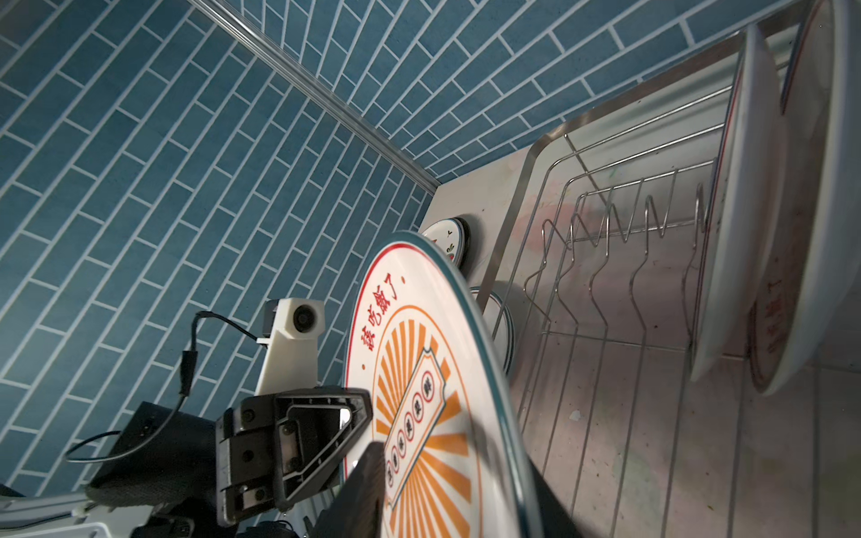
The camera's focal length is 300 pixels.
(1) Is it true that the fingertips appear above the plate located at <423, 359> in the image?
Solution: no
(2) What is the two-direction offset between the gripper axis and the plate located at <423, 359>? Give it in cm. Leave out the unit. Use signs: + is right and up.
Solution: -0.4, +0.9
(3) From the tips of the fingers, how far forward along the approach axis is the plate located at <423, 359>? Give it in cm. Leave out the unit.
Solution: 3.1
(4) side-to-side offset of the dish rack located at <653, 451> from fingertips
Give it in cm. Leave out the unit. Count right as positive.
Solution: +17.0
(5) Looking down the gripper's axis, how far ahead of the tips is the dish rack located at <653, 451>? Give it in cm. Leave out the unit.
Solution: 9.2
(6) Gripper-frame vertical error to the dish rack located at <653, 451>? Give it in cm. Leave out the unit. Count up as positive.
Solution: -13.0
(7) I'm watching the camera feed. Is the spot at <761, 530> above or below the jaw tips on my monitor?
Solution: below
